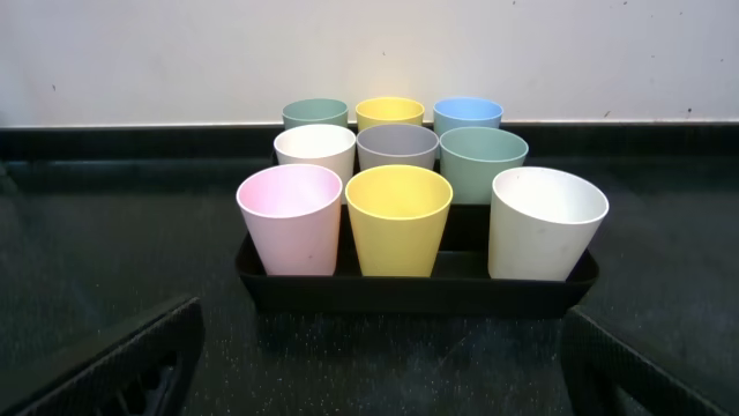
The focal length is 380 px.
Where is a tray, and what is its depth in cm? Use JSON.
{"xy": [460, 292], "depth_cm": 26.5}
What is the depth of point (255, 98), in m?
0.470
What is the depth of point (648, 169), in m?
0.468
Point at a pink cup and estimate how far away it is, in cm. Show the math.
Pixel: (289, 201)
Endpoints: (289, 164), (289, 274)
Size in pixels = 274 - 164 = 110 px
Actual size ~ 8.4 cm
Depth = focal length * actual size / size in pixels = 380 * 8.4 / 110 = 29.0 cm
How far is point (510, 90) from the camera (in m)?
0.456
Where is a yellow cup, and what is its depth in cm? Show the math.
Pixel: (398, 194)
Endpoints: (397, 275), (399, 165)
Size in pixels = sqrt((399 - 397)**2 + (275 - 165)**2) = 110 px
Actual size ~ 8.6 cm
Depth = focal length * actual size / size in pixels = 380 * 8.6 / 110 = 29.7 cm
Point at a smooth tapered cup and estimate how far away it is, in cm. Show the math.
Pixel: (547, 207)
Endpoints: (545, 280), (551, 169)
Size in pixels = sqrt((551 - 545)**2 + (280 - 169)**2) = 111 px
Actual size ~ 8.2 cm
Depth = focal length * actual size / size in pixels = 380 * 8.2 / 111 = 28.1 cm
